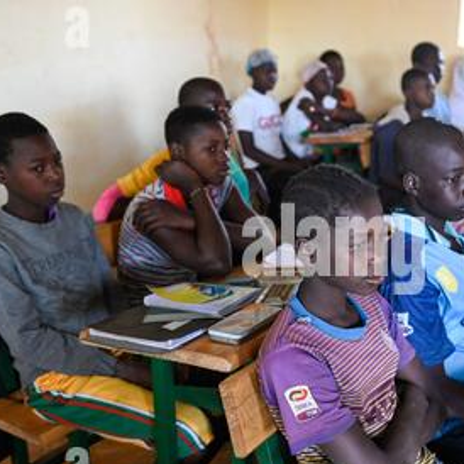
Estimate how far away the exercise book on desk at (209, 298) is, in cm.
170.5
